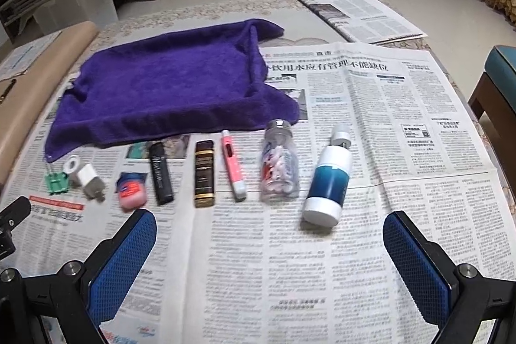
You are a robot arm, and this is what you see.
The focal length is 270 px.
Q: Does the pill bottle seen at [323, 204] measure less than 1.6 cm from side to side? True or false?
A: false
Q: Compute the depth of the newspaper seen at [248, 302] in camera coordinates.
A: approx. 20.4 cm
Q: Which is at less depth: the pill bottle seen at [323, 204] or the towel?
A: the pill bottle
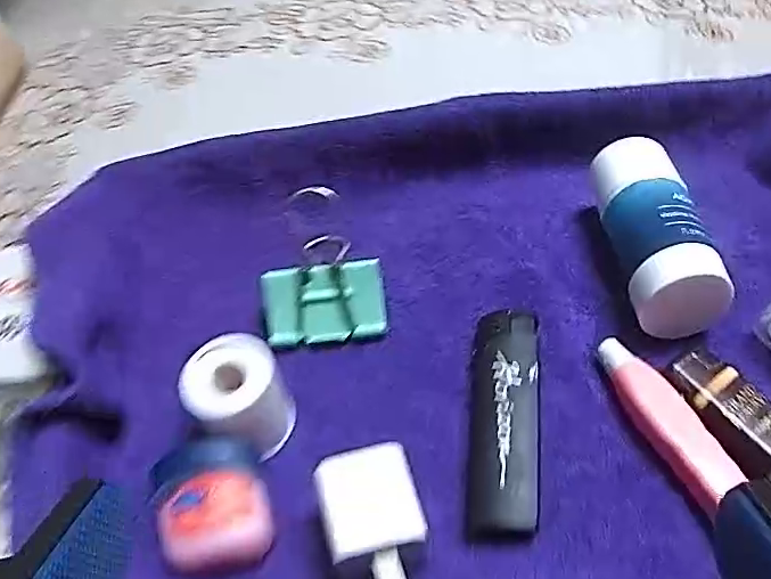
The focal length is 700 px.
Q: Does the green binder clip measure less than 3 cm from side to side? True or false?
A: false
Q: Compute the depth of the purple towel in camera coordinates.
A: approx. 29.7 cm
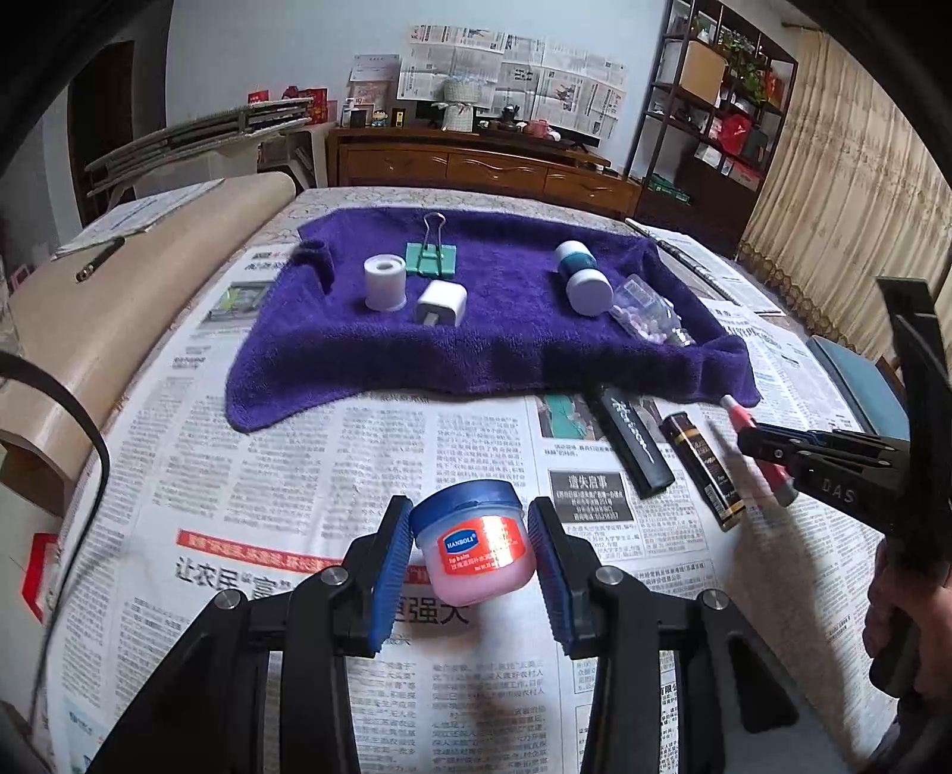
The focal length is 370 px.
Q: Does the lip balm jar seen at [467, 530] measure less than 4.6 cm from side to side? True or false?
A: true
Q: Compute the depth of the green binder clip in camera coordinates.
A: approx. 27.9 cm
